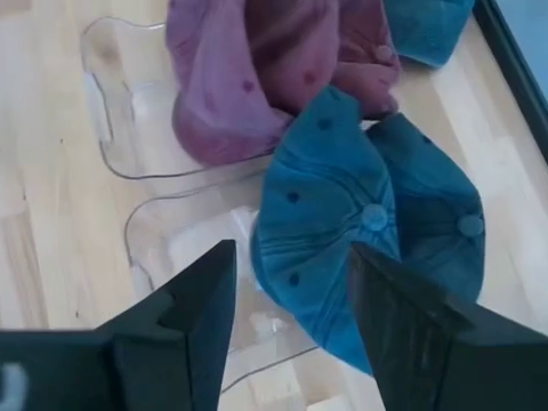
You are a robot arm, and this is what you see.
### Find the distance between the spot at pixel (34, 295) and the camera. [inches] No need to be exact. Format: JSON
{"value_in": 15}

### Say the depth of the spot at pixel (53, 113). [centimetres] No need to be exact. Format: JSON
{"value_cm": 44}

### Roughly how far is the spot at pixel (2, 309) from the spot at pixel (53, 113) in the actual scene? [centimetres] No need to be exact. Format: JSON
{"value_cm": 23}

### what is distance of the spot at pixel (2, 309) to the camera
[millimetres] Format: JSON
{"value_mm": 383}

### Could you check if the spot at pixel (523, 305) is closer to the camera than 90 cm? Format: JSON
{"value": true}

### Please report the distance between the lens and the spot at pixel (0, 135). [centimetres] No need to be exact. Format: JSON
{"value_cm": 42}

